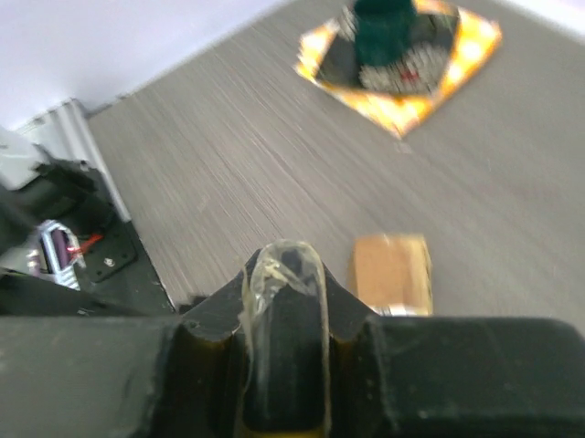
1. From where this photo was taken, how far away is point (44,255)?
Maybe 21 in.
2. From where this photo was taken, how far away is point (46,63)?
Maybe 25 in.
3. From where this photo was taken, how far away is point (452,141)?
Maybe 19 in.
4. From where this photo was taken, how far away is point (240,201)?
Maybe 20 in.
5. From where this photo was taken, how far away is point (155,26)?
Maybe 27 in.
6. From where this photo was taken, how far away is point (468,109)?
Maybe 20 in.
